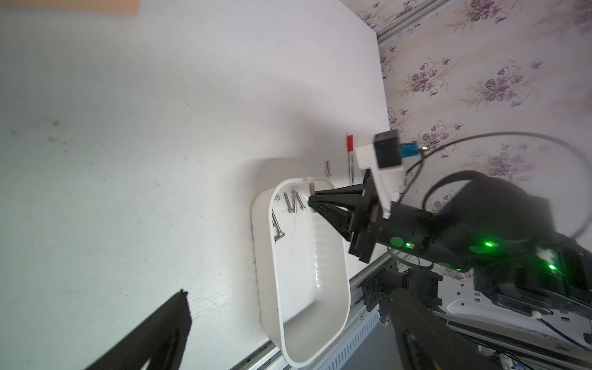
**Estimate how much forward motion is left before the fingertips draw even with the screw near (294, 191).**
27.6 centimeters.

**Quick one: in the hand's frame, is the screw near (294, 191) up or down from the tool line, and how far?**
Down by 10.2 centimeters.

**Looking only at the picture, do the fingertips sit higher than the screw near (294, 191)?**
No.

